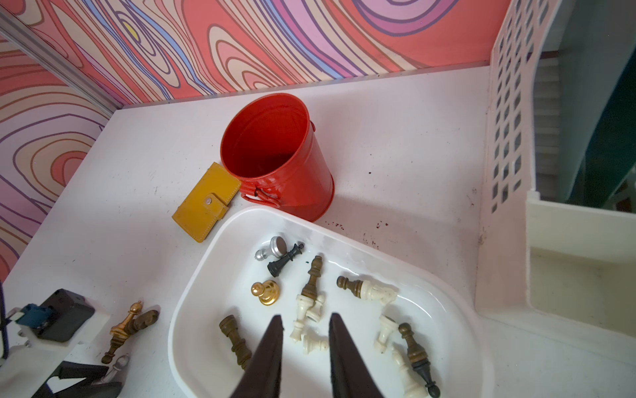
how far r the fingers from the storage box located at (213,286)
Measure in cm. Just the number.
19.8
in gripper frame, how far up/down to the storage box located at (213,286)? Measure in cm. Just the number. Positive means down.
11.0
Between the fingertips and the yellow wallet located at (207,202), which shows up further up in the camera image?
the yellow wallet located at (207,202)
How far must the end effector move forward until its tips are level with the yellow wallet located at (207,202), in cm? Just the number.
23.6
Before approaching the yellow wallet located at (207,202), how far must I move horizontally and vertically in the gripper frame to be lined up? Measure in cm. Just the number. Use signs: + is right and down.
(-15.4, 6.9)
